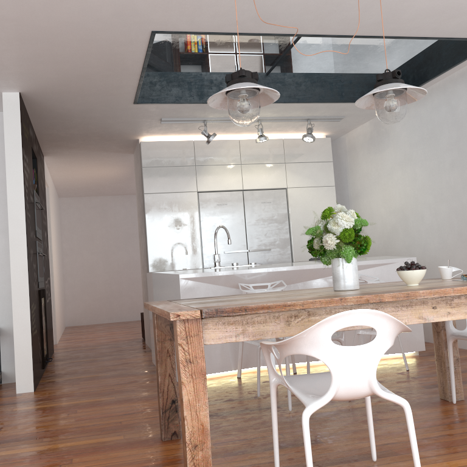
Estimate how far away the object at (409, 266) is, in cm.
278.1
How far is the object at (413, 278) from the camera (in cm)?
277.8
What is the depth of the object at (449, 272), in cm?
315.1
